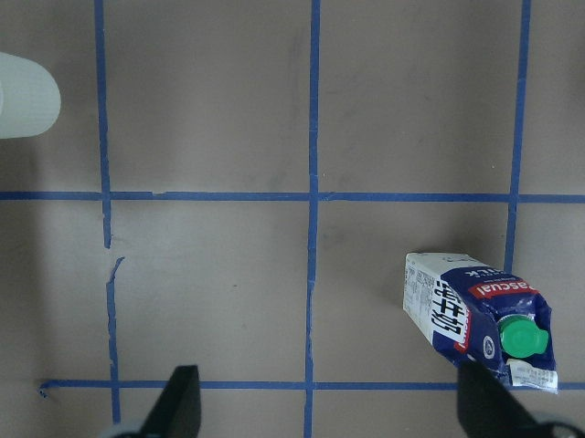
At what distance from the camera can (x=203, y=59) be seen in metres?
0.477

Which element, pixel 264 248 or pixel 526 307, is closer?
pixel 526 307

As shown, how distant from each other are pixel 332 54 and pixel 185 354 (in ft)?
1.306

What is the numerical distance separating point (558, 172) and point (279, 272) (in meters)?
0.349

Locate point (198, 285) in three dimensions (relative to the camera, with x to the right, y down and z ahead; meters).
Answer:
(-0.115, 0.080, 0.514)

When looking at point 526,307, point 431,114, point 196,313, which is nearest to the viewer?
point 526,307

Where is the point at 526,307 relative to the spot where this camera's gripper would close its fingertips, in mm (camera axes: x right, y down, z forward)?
(171, 12, 173)

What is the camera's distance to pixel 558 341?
0.525 m

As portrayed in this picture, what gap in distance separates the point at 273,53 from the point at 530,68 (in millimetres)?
291

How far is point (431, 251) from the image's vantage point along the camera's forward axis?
0.508 meters

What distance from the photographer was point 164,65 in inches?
18.82

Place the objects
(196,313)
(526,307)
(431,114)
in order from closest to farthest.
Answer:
(526,307) → (431,114) → (196,313)

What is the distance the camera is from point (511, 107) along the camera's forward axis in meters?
0.485

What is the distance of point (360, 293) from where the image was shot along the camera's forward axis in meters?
0.515

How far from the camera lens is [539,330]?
0.323 meters

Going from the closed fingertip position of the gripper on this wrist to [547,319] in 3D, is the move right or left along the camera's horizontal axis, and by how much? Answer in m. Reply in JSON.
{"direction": "right", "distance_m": 0.185}

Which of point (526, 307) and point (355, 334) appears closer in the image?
point (526, 307)

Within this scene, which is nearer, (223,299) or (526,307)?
(526,307)

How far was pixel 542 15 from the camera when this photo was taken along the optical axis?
1.544 feet

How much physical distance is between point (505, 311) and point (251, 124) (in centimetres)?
32.1

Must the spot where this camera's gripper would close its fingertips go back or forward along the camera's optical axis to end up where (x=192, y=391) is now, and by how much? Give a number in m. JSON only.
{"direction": "back", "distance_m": 0.024}

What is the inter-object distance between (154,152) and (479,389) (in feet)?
1.454

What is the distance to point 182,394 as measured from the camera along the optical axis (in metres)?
0.125

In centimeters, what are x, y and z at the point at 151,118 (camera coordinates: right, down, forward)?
(-16.4, -11.6, 48.6)

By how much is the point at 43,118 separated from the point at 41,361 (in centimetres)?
30.2

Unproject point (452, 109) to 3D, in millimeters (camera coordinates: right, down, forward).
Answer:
(181, -125, 485)

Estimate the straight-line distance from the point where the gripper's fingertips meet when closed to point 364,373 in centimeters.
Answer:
40.0
